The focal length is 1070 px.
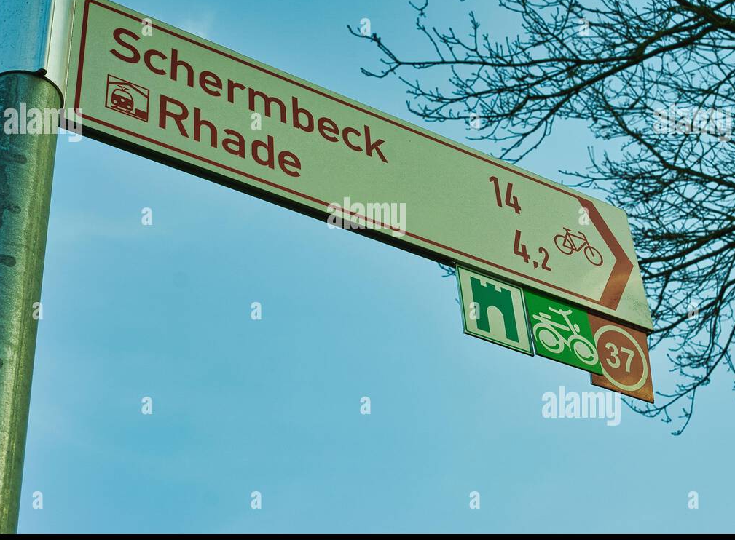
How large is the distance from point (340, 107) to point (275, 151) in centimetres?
36

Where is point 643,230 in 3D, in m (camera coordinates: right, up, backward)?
(1.50, 0.22, -5.77)

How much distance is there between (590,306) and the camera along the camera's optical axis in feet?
11.3

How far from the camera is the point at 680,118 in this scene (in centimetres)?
550

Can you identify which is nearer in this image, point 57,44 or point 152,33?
point 57,44

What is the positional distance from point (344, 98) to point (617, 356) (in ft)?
3.96

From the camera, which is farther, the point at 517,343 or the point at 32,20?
the point at 517,343

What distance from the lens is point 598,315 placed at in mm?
3471

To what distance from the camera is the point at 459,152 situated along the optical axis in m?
3.42

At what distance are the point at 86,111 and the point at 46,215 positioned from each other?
46 centimetres

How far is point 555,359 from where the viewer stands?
321 cm

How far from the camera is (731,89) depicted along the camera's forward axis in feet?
17.9

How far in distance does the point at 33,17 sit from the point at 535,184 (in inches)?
71.0

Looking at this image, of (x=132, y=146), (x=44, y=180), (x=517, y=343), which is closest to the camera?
(x=44, y=180)

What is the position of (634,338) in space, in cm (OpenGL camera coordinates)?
(89, -23, -357)

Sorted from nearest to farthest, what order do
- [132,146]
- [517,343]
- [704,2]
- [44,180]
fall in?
[44,180] < [132,146] < [517,343] < [704,2]

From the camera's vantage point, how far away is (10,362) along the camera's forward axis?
1.90m

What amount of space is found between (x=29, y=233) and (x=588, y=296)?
1.98 meters

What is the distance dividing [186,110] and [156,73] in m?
0.13

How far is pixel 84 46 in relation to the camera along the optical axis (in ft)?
8.53

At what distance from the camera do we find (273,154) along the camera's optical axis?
2844 millimetres

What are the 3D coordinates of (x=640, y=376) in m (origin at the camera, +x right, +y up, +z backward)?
(0.88, -0.34, -3.45)
